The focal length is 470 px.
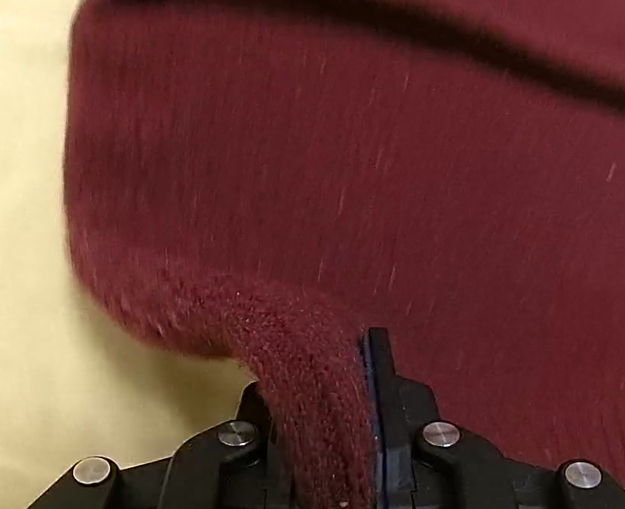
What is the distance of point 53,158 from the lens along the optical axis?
7.14 inches

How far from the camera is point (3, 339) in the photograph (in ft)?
0.53

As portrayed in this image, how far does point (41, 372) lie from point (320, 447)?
14.3 centimetres

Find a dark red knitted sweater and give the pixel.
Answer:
(391, 131)

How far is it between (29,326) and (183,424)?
0.07 meters

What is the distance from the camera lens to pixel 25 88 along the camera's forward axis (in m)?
0.18

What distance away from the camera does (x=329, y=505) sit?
0.232 ft

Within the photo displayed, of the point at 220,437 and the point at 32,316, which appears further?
the point at 32,316

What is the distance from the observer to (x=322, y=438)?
0.251 ft

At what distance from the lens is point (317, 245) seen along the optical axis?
16.0 cm

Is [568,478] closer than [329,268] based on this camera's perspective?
Yes

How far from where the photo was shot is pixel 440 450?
7.2 cm

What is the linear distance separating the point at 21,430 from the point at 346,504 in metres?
0.15

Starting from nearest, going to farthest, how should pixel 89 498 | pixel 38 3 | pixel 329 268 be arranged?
pixel 89 498, pixel 329 268, pixel 38 3

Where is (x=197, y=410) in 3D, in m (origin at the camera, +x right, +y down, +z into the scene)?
(-0.045, 0.061, 0.173)

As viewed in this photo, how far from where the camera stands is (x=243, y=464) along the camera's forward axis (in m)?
0.07

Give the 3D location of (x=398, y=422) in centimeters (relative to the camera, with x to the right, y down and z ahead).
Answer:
(1.5, 3.0, 8.0)
